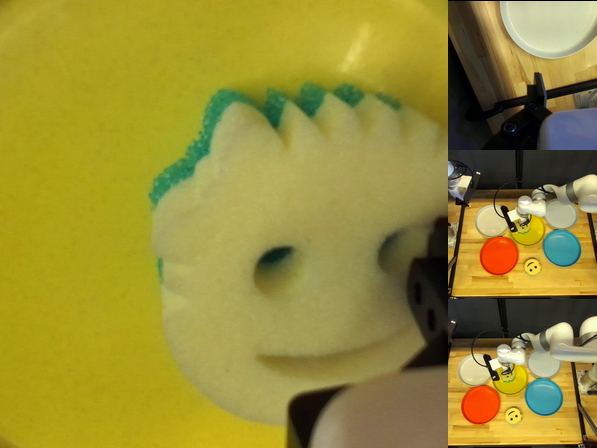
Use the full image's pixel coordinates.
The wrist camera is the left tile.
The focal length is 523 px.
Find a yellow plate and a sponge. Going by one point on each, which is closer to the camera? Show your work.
Yellow plate: at (9, 255), depth ≈ 17.1 cm
Sponge: at (304, 207), depth ≈ 13.9 cm
Compare the depths: 13.9 < 17.1
Answer: sponge
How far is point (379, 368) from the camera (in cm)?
16.9
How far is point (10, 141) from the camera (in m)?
0.15
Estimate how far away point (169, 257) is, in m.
0.14
